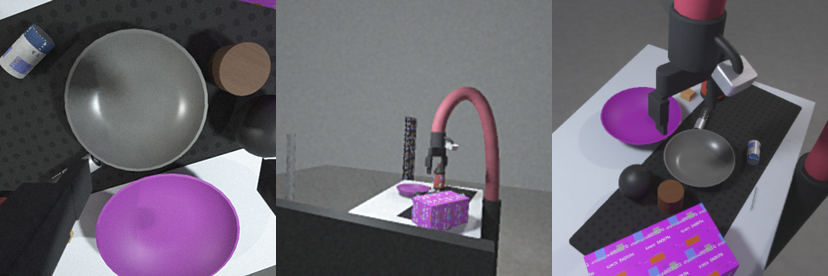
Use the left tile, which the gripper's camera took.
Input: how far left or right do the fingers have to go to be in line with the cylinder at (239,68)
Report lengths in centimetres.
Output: 7 centimetres right
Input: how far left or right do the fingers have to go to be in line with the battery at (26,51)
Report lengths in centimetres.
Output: 14 centimetres left
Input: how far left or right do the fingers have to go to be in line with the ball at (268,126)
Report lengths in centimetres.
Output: 9 centimetres right
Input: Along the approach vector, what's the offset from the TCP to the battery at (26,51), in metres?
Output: about 0.11 metres
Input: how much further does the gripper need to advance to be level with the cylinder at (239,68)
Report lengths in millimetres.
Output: about 98 millimetres
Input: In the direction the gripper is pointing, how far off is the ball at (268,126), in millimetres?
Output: about 80 millimetres
